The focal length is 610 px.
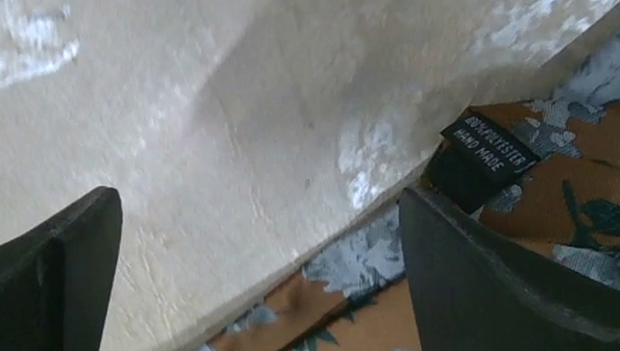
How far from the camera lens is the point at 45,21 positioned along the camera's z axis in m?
0.165

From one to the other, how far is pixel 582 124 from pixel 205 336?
0.434ft

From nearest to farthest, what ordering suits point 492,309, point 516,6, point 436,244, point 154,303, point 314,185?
point 492,309, point 436,244, point 516,6, point 314,185, point 154,303

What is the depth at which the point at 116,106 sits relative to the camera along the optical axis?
6.83 inches

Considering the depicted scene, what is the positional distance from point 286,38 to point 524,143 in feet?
0.210

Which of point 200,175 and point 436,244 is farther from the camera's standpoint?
point 200,175

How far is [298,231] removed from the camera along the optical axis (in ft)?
0.599

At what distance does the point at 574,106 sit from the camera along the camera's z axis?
0.144 metres

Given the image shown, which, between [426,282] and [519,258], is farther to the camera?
[426,282]

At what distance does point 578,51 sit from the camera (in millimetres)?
149

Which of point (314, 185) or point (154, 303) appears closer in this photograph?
point (314, 185)

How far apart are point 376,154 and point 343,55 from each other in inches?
1.13

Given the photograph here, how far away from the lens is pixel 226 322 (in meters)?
0.201

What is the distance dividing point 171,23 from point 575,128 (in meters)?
0.104

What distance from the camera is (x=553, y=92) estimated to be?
148 millimetres

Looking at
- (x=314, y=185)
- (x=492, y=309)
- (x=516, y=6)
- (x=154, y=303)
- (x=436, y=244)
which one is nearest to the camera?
(x=492, y=309)

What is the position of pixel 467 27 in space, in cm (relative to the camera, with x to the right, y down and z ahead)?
(3.8, -3.6, 15.0)

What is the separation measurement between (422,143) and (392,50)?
0.087 ft

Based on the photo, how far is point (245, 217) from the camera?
0.183 m

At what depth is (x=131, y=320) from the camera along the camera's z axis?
0.208 meters

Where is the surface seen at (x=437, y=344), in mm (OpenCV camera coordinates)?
(25, 33, 123)

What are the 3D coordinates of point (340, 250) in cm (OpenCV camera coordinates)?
(0.8, 2.2, 18.2)

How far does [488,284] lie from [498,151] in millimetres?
63
